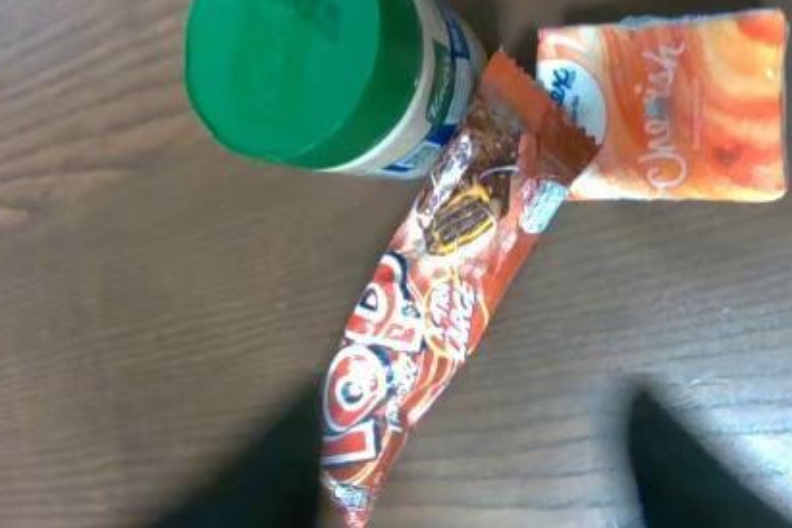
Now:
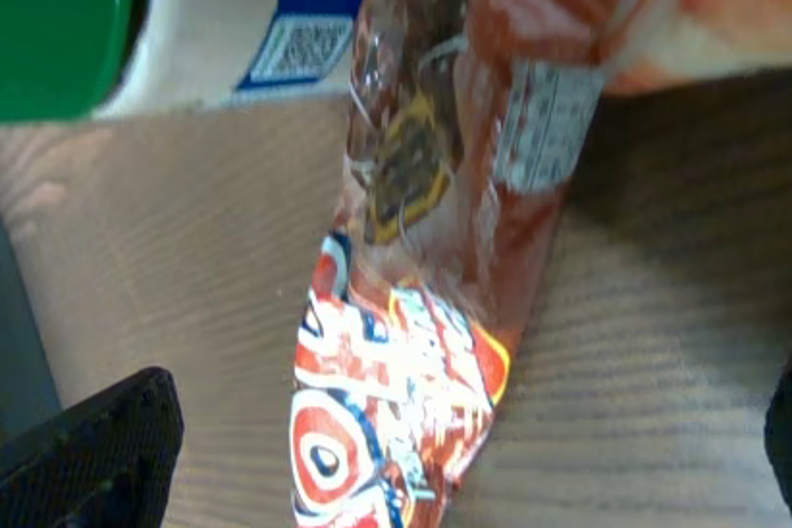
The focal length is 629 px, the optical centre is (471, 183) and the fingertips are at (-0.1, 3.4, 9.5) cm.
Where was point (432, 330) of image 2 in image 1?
[445, 309]
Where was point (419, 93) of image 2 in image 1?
[476, 185]
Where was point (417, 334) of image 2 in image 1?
[434, 311]
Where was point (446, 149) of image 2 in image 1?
[496, 210]
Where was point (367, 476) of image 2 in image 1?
[374, 405]
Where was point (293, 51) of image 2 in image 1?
[416, 156]
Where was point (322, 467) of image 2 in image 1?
[349, 397]
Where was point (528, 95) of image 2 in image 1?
[543, 193]
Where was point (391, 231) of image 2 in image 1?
[449, 248]
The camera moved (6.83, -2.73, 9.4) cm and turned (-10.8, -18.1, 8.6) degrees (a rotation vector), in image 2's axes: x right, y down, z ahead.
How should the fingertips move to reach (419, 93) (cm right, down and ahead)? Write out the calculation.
In image 1: (476, 185)
Lens distortion: small
Without the rotation = (476, 185) rotated by (10.8, 18.1, -8.6) degrees = (675, 45)
Shift in x = 675 - 419 = 256 px
Pixels from centre = 675 - 471 = 204 px
Depth = (focal length * move right - pixels from centre * move ahead) / shift = (629 * 6.83 - 204 * 9.4) / 256 = (4296.07 - 1917.6) / 256 = 2378.47 / 256 = 9.3 cm
Right of the camera = (x - centre x) * depth / focal length = (419 - 471) * 9.3 / 629 = -0.8 cm
Down from the camera = (y - centre y) * depth / focal length = (93 - 183) * 9.3 / 629 = -1.3 cm
From the fingertips = (right, down, depth) - fingertips = (-0.8, -1.3, 9.3) - (-0.1, 3.4, 9.5) = (-0.7, -4.7, -0.2) cm
Between the fingers? no
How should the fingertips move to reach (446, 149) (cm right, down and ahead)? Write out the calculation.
In image 1: (496, 210)
Lens distortion: small
Without the rotation = (496, 210) rotated by (10.8, 18.1, -8.6) degrees = (701, 68)
Shift in x = 701 - 446 = 255 px
Pixels from centre = 701 - 471 = 230 px
Depth = (focal length * move right - pixels from centre * move ahead) / shift = (629 * 6.83 - 230 * 9.4) / 255 = (4296.07 - 2162) / 255 = 2134.07 / 255 = 8.4 cm
Right of the camera = (x - centre x) * depth / focal length = (446 - 471) * 8.4 / 629 = -0.3 cm
Down from the camera = (y - centre y) * depth / focal length = (149 - 183) * 8.4 / 629 = -0.5 cm
From the fingertips = (right, down, depth) - fingertips = (-0.3, -0.5, 8.4) - (-0.1, 3.4, 9.5) = (-0.2, -3.9, -1.1) cm
Between the fingers? no
